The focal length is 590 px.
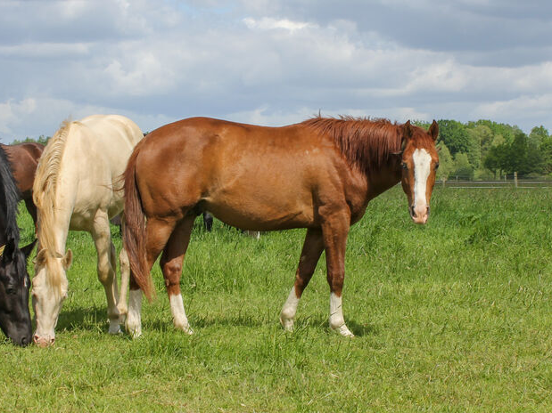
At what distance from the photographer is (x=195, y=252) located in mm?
8491

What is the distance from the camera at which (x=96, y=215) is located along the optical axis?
5.63 metres

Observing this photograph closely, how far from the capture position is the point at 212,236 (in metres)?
10.0

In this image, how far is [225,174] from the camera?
16.6ft

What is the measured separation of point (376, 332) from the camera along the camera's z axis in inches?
212

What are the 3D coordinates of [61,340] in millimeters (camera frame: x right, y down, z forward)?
(-1810, 1130, 4982)

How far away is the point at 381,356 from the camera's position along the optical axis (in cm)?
459

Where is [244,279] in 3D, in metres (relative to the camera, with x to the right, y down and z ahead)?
(-0.38, 0.91, 7.27)

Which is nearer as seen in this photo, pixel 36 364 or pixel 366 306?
pixel 36 364

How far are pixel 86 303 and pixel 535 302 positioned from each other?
488cm

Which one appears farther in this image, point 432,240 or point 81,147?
point 432,240

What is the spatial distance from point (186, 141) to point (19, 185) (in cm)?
562

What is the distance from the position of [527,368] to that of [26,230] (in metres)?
11.0

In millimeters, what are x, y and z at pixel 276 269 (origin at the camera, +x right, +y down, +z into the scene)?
(0, 837, 7863)

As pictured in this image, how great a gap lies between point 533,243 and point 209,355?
6.54m

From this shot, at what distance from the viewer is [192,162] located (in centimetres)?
500

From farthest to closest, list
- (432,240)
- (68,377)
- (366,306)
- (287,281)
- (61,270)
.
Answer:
(432,240) → (287,281) → (366,306) → (61,270) → (68,377)

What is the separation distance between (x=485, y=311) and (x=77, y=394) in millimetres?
4087

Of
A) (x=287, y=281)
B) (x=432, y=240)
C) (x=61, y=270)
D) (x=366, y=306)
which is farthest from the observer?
(x=432, y=240)

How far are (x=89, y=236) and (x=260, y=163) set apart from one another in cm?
689

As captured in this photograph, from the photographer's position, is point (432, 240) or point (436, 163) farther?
point (432, 240)

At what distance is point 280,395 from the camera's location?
3.74m

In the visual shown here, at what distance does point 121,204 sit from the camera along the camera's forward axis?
6.22m
